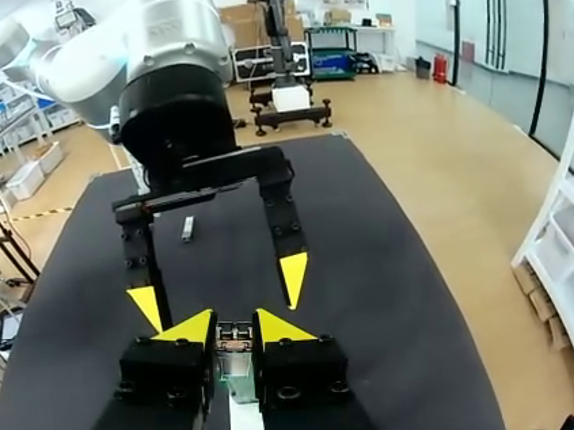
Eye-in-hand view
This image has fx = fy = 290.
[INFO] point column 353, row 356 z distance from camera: 0.30 metres
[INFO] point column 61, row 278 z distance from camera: 0.38 metres
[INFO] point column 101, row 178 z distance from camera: 0.63 metres
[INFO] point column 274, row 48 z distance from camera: 2.04 metres
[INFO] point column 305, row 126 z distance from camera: 2.47 metres
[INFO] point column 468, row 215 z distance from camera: 1.52 metres
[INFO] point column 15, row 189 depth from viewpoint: 1.93 metres
